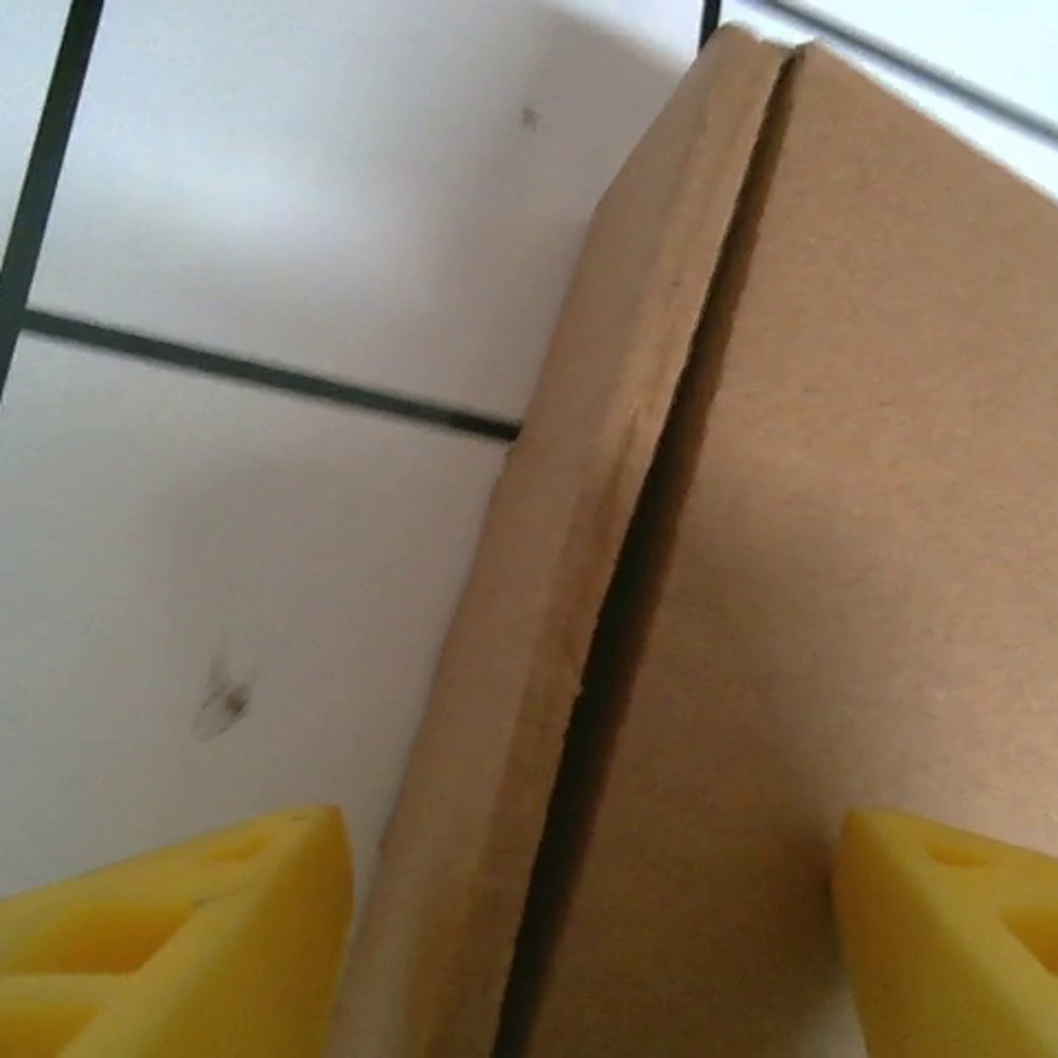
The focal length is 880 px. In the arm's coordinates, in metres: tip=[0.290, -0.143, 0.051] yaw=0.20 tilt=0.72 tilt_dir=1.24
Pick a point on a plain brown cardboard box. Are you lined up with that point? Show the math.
Plain brown cardboard box: pixel (953, 567)
Where the gripper would land if it went straight down: (592, 851)
Error right in the picture ≈ 0.046 m
Error up in the picture ≈ 0.031 m
Picture right, in the arm's axes = (cos(yaw), sin(yaw)) = (cos(0.20), sin(0.20)) = (0.980, 0.199)
Picture up, in the arm's axes = (-sin(yaw), cos(yaw)) = (-0.199, 0.980)
Move = error right × picture right + error up × picture up = 0.046 × (0.980, 0.199) + 0.031 × (-0.199, 0.980) = (0.039, 0.040) m
Target = tip + move = (0.290, -0.143) + (0.039, 0.040) = (0.329, -0.103) m
Distance to move = √(0.039² + 0.040²) = 0.056 m
Lined up (within 0.02 m)? 0.056 ≥ 0.02, so no
